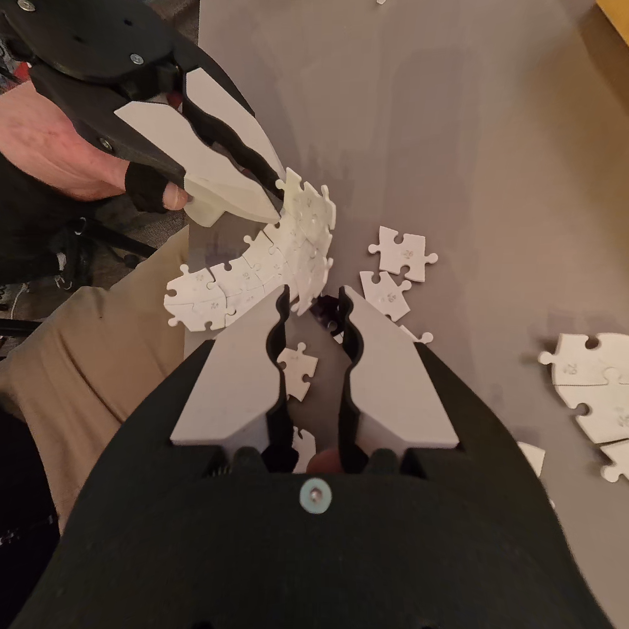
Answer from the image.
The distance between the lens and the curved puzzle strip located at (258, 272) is 0.192 metres.
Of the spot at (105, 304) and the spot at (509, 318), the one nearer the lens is the spot at (509, 318).
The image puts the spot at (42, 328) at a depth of 0.332 metres.
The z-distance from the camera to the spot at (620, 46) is 0.131 metres.
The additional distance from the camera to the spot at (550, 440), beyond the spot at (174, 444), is 0.057 metres.
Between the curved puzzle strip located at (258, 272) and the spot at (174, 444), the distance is 0.144 metres.
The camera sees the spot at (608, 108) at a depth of 0.130 metres.
